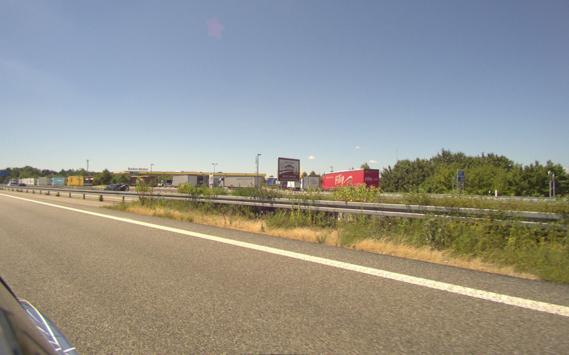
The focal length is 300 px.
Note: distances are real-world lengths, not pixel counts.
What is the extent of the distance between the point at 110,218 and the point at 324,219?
856 cm

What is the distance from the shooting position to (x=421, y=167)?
47027 mm

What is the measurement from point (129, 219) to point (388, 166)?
47735mm

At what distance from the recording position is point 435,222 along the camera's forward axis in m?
5.93

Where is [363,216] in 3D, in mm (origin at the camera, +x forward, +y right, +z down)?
(8158, 2298, 1077)

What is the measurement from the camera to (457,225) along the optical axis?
5.86 meters

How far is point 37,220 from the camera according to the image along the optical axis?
11.2 metres

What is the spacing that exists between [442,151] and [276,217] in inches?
1841

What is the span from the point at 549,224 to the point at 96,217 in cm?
1376

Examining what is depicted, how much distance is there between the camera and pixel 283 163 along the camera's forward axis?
35.9 m

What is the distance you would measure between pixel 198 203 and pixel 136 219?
2792mm

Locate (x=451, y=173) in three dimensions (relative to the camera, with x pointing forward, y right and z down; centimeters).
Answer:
(4117, 2385, -35)

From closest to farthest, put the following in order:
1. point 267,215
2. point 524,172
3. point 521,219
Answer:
point 521,219 < point 267,215 < point 524,172

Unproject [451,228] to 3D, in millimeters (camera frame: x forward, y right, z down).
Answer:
(6217, 3603, 1070)

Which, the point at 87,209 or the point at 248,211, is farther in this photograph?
the point at 87,209

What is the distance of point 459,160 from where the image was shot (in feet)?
154

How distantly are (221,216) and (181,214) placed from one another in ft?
5.39

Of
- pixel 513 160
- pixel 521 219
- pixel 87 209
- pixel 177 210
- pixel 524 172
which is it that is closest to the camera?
pixel 521 219

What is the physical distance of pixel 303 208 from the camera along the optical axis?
9163mm

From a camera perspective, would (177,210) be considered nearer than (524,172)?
Yes

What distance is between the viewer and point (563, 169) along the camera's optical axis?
32.4m

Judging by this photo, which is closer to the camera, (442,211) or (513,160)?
(442,211)

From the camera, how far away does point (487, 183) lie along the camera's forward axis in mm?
38333
